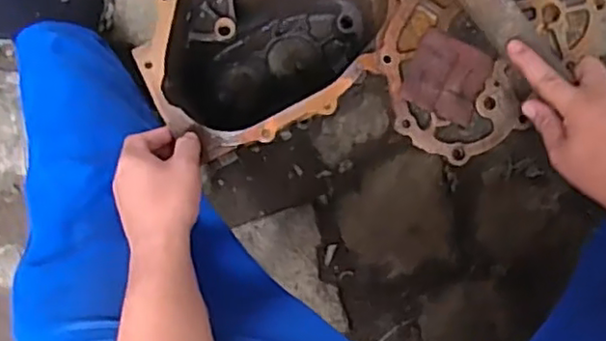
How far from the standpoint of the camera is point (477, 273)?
0.841m

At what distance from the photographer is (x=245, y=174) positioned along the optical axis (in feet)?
3.017

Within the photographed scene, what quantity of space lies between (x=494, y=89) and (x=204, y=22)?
33.4cm

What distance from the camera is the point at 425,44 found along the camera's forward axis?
0.657 metres

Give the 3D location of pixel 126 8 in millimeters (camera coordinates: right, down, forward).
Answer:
(-246, -230, 970)

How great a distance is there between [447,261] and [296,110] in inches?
12.30

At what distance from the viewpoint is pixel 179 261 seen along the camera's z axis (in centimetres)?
56.0

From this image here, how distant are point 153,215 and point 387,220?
1.254ft

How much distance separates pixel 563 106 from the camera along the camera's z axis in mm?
555

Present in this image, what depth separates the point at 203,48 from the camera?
2.771ft

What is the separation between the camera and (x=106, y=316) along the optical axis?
1.891 ft

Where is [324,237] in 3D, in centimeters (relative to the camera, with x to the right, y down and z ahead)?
(3.2, 9.0, 88.6)

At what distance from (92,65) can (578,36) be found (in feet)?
1.822

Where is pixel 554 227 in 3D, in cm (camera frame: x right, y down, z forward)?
(32.8, 7.4, 83.0)

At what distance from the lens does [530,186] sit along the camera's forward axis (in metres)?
0.843

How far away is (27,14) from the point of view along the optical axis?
2.807ft
